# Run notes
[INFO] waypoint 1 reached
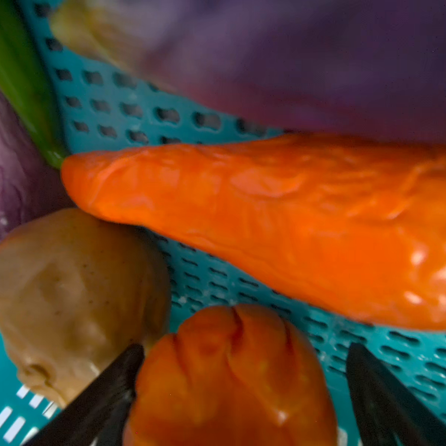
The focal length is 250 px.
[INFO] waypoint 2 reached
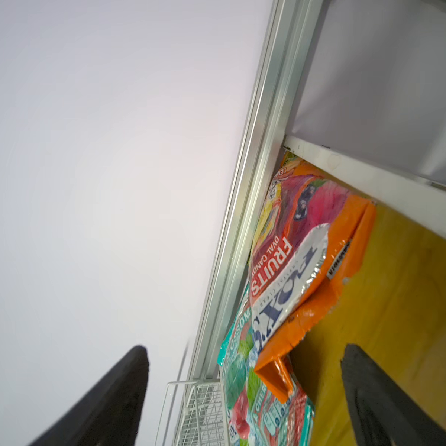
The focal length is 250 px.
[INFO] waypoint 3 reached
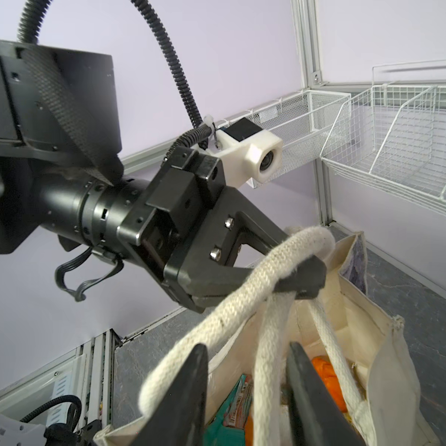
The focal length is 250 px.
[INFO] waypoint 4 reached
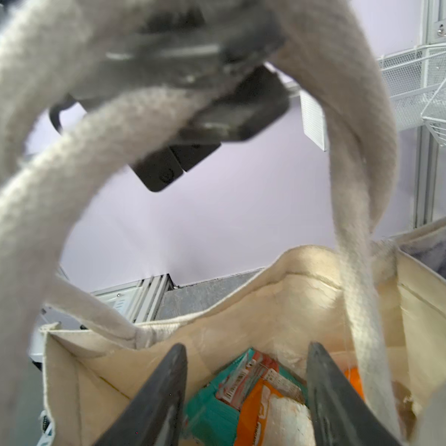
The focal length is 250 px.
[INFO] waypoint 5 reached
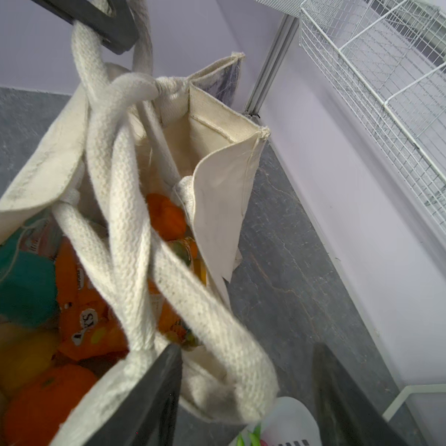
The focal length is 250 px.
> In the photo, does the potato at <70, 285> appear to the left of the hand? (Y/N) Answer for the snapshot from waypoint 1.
Y
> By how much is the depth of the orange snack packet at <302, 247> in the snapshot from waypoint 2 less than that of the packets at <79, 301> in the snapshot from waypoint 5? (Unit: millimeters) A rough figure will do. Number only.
115
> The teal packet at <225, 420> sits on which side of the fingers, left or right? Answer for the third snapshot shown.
left
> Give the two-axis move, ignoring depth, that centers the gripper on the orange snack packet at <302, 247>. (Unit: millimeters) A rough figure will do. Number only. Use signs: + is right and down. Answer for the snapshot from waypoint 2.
+36, -4
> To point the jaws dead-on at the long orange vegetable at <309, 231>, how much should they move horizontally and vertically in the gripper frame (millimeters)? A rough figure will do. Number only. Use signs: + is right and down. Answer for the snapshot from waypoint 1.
+12, -65
